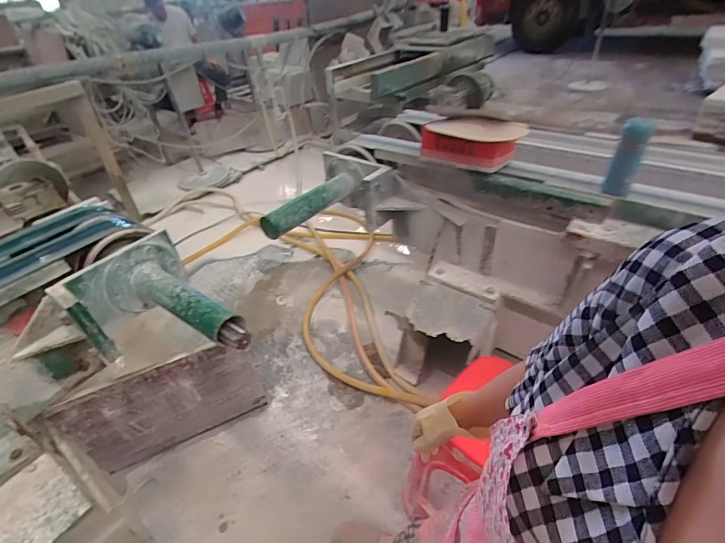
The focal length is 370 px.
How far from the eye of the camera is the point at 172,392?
1.221 meters

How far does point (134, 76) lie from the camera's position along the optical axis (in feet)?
6.334

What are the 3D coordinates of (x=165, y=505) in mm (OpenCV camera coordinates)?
(-647, 766, 1209)

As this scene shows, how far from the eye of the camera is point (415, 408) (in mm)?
1383

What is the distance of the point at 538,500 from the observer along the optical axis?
0.215m

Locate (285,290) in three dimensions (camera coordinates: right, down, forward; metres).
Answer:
(-0.422, 0.104, 2.018)

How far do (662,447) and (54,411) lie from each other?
1.377 metres

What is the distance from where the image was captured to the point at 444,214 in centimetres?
128.2

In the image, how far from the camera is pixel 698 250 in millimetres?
186

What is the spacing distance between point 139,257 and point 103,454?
70.5cm

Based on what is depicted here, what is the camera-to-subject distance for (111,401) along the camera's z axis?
112.6 cm

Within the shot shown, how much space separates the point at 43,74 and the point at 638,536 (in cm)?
243.8

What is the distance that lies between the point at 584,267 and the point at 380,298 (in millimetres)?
1001

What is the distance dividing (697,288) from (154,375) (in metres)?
1.298

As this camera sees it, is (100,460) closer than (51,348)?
No

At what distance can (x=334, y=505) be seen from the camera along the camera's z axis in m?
1.184

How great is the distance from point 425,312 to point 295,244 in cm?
127.8

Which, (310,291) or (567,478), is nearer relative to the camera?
(567,478)

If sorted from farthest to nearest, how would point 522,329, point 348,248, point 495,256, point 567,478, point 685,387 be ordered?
point 348,248 > point 522,329 > point 495,256 > point 567,478 > point 685,387

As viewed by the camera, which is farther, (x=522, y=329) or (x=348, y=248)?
(x=348, y=248)

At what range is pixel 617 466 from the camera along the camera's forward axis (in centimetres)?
18.5

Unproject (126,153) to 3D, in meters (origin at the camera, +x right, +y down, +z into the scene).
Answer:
(-1.555, -0.775, 2.429)

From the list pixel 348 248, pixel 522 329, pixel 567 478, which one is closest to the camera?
pixel 567 478
